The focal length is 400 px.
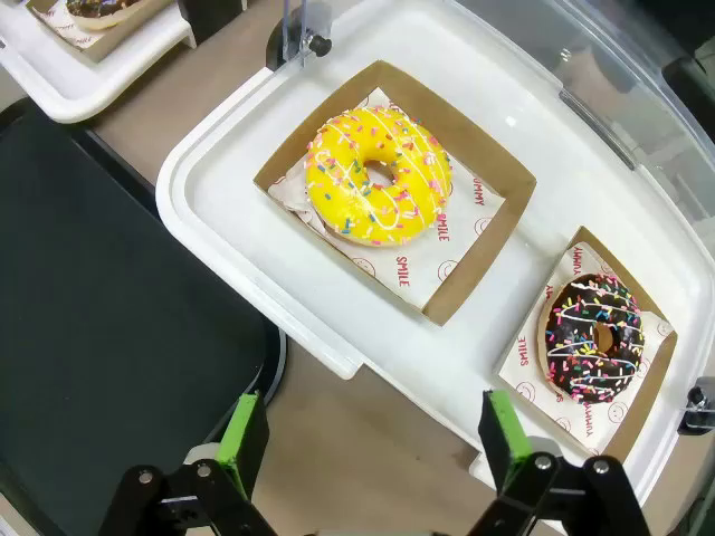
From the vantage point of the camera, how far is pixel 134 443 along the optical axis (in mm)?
223

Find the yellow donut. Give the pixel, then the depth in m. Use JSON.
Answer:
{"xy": [378, 175], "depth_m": 0.255}

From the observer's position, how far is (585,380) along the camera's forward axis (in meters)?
0.230

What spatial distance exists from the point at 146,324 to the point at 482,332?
0.224 metres

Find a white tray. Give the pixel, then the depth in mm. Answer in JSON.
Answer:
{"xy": [223, 212], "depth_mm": 246}

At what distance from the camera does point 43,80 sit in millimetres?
229

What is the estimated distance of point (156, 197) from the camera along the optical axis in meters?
0.228

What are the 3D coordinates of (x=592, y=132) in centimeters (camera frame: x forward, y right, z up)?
(29.7, 20.7, 12.7)

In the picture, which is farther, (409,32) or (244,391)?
(409,32)

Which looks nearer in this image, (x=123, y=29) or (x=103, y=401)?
(x=103, y=401)

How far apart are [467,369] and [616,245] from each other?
0.584 feet

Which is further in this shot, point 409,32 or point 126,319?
point 409,32

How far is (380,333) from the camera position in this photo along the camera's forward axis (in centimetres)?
25.0

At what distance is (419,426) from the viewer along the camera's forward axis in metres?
0.252

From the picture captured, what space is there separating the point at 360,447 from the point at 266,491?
0.069 meters

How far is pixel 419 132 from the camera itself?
24.1cm

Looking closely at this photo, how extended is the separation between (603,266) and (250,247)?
0.820 ft

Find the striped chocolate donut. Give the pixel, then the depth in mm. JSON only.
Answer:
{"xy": [594, 352], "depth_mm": 233}

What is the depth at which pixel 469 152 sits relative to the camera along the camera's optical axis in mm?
269

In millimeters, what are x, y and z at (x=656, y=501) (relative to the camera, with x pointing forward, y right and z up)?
(266, 288, -218)
